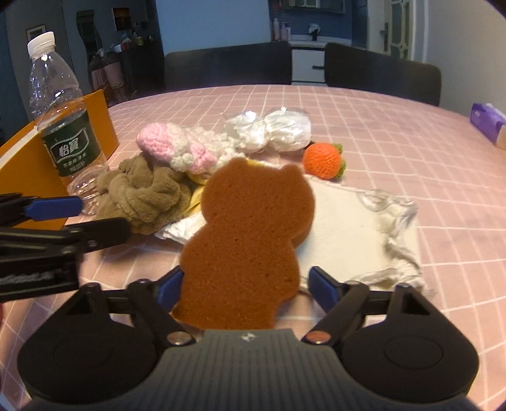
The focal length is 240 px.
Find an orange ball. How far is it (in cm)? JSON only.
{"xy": [322, 157], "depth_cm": 23.5}
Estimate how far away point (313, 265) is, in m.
0.181
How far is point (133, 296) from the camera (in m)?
0.078
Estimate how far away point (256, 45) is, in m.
0.579
